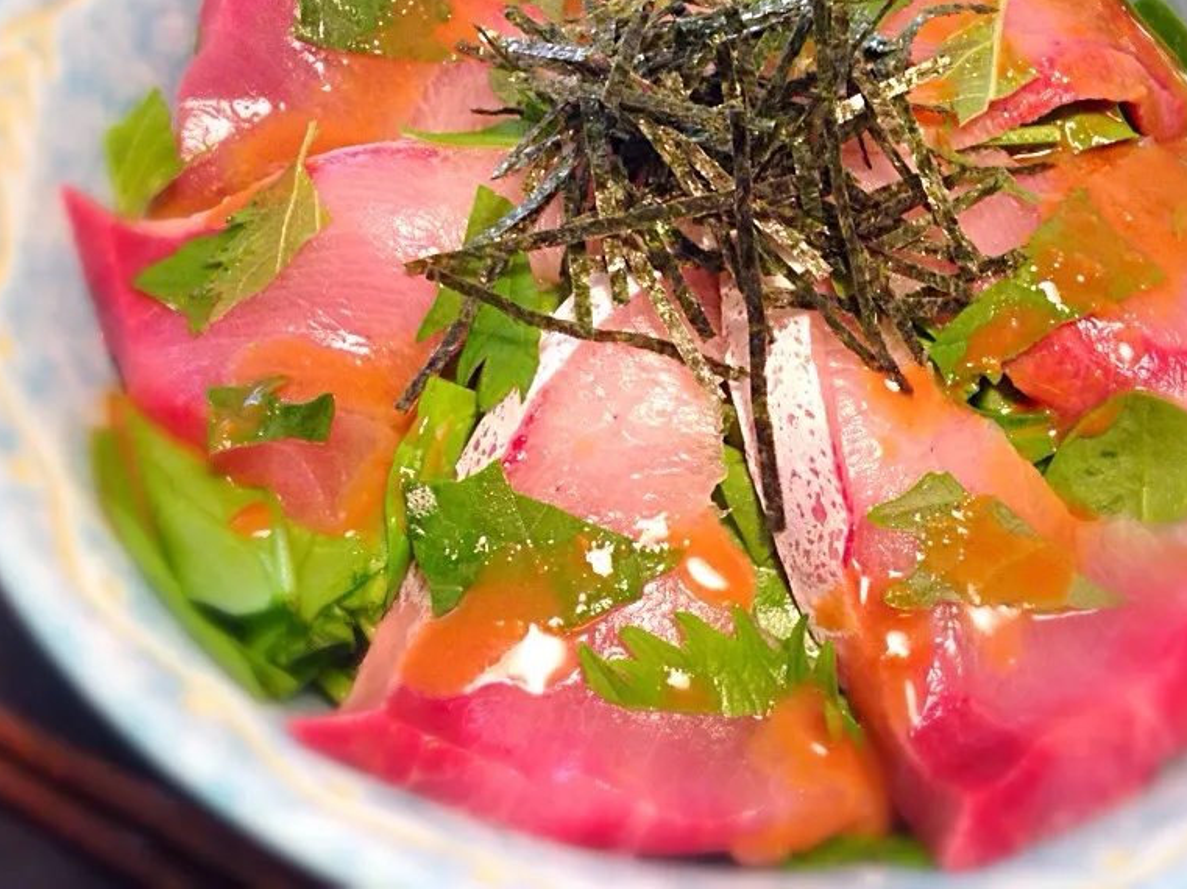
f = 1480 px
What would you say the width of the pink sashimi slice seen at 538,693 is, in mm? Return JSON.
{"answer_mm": 56}
